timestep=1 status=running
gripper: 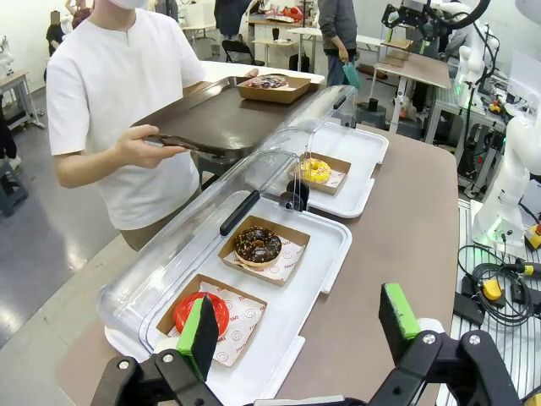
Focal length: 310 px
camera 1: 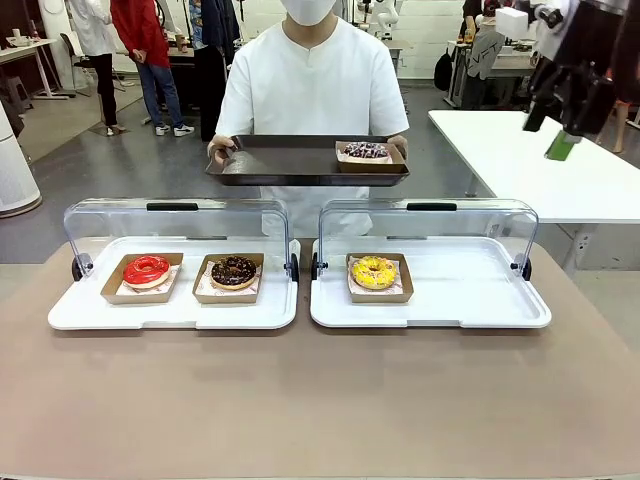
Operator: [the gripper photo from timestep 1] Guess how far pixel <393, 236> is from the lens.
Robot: Approximately 66 centimeters
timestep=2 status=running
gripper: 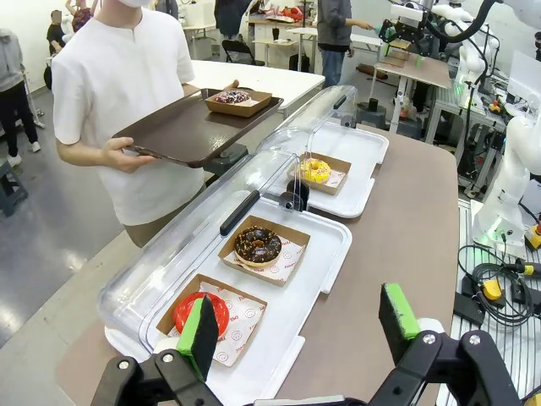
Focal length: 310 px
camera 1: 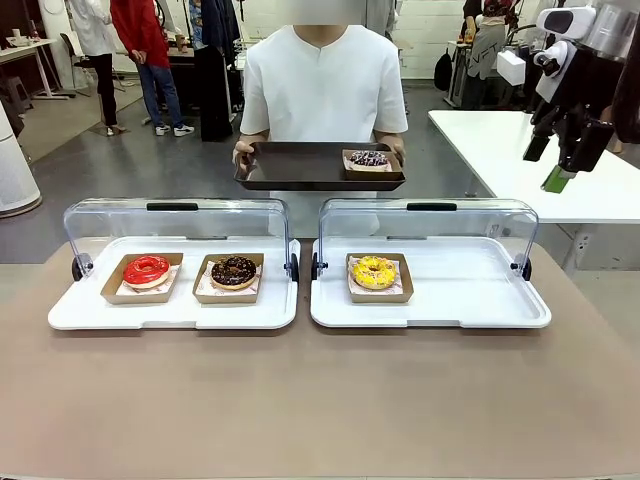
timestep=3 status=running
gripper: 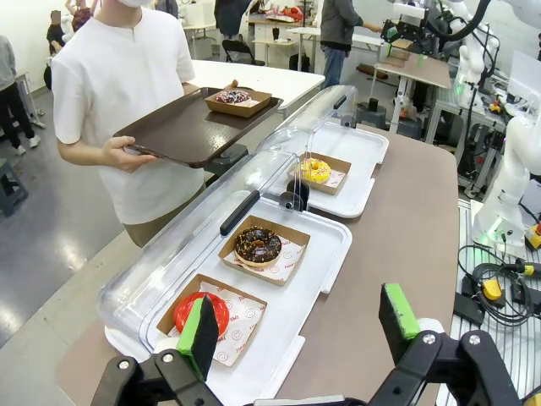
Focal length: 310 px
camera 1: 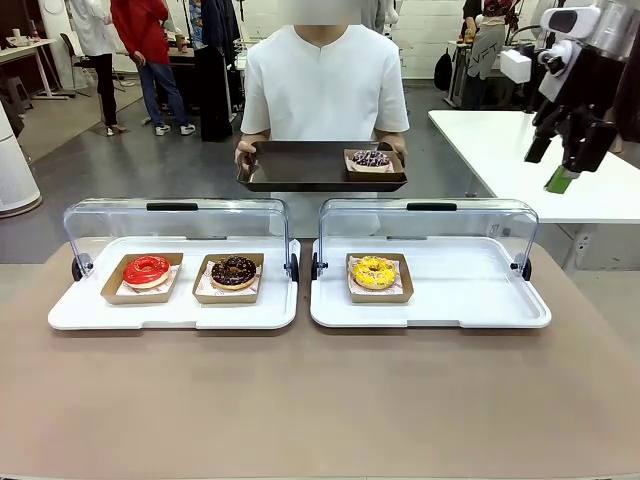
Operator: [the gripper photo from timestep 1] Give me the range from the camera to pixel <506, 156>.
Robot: Approximately 74 centimeters
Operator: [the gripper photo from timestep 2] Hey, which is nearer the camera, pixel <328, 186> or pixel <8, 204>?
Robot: Pixel <328, 186>
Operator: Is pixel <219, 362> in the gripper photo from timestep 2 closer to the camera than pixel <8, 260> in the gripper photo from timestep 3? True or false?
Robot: True
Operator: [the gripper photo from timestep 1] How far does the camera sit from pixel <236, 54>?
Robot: Approximately 338 centimeters
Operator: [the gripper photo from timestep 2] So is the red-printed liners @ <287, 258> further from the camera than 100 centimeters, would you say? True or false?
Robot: False
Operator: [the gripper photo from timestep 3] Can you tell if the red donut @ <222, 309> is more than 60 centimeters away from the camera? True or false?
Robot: False
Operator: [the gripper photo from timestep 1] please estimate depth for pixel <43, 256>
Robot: Approximately 163 centimeters
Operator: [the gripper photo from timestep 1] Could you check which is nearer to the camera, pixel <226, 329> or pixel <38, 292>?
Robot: Pixel <226, 329>
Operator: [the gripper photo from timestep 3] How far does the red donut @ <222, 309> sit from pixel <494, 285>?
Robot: Approximately 72 centimeters
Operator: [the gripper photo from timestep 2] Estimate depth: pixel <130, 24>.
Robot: Approximately 53 centimeters
